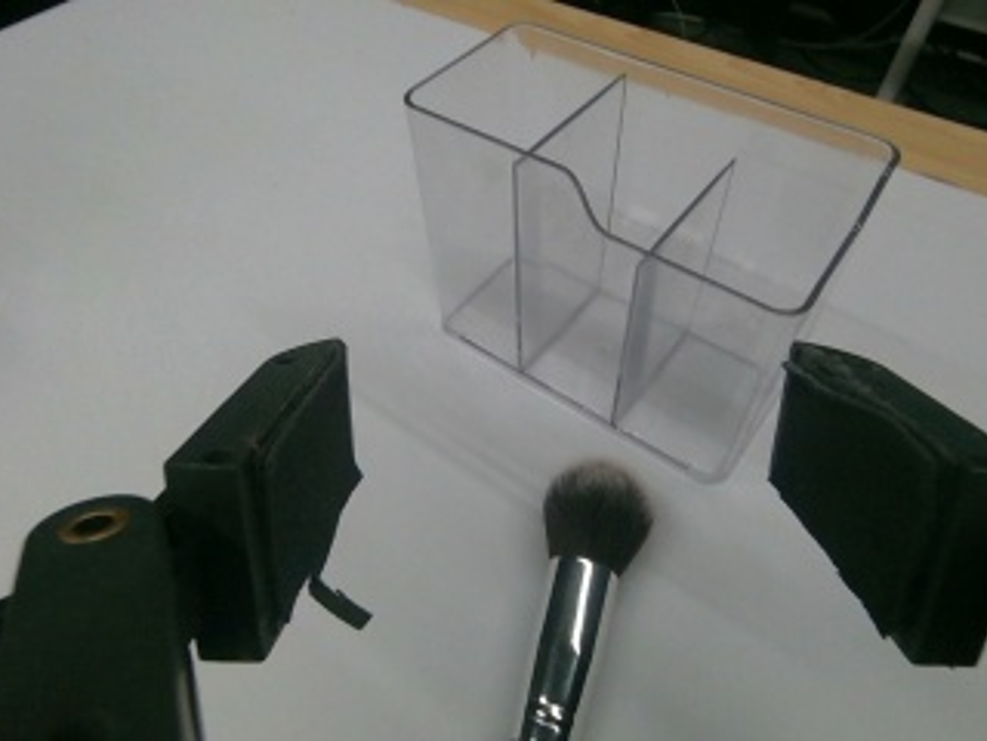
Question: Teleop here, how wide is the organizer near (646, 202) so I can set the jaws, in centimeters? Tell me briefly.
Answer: The estimated width of the organizer near (646, 202) is 12.3 cm.

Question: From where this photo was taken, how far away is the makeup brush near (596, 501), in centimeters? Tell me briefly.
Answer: Relative to the camera, the makeup brush near (596, 501) sits at a depth of 20.2 cm.

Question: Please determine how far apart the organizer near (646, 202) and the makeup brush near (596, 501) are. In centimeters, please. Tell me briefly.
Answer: The Euclidean distance from the organizer near (646, 202) to the makeup brush near (596, 501) measures 10.8 cm.

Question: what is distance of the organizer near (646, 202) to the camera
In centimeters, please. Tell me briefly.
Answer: The range from the camera to the organizer near (646, 202) is 23.9 cm.

